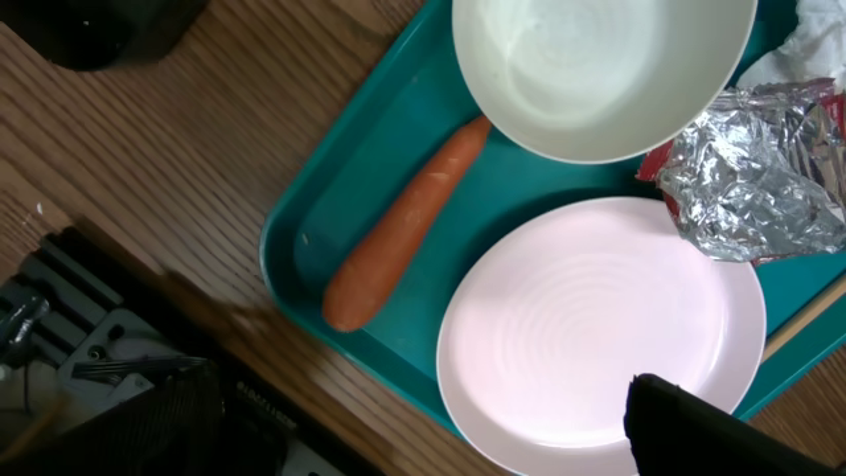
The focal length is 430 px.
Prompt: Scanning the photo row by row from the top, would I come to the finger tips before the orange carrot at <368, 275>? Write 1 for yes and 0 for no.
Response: 0

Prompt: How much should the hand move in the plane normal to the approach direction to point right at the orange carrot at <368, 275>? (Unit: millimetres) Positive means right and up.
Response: -28, -42

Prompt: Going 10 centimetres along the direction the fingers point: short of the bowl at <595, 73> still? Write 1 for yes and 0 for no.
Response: 1

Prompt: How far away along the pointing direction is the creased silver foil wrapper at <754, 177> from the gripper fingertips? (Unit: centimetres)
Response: 11.3

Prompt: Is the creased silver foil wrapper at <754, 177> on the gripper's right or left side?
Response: right

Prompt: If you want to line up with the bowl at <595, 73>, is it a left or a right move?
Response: right

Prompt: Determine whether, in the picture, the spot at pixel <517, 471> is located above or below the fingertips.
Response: below

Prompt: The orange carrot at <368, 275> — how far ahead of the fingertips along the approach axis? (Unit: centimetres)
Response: 11.9

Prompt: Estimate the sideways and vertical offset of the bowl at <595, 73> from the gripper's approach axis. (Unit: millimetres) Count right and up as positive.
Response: 87, 52

